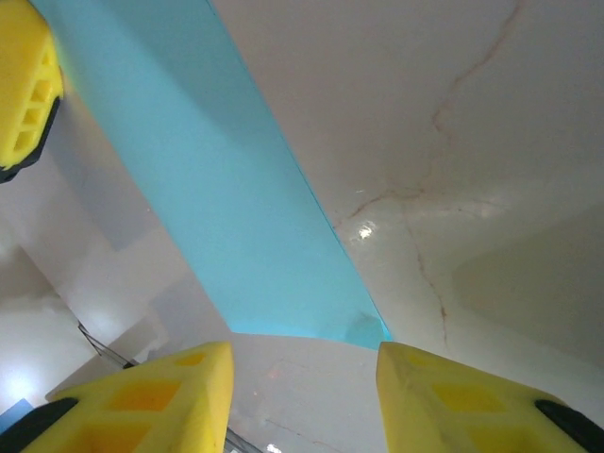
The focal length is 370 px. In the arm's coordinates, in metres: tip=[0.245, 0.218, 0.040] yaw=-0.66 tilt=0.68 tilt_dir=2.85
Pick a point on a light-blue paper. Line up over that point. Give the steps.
Light-blue paper: at (156, 68)
Going straight down, the gripper lands at: (361, 291)
Error right in the image ≈ -0.078 m
Error up in the image ≈ 0.051 m
Image right, in the arm's axes = (cos(yaw), sin(yaw)) = (cos(-0.66), sin(-0.66)) = (0.790, -0.613)
Image up, in the arm's axes = (-sin(yaw), cos(yaw)) = (0.613, 0.790)
Move = error right × image right + error up × image up = -0.078 × (0.790, -0.613) + 0.051 × (0.613, 0.790) = (-0.030, 0.088) m
Target = tip + move = (0.245, 0.218) + (-0.030, 0.088) = (0.215, 0.306) m
Distance to move = √((-0.030)² + 0.088²) = 0.093 m
Lined up to begin with (within 0.02 m)? 0.093 ≥ 0.02, so no
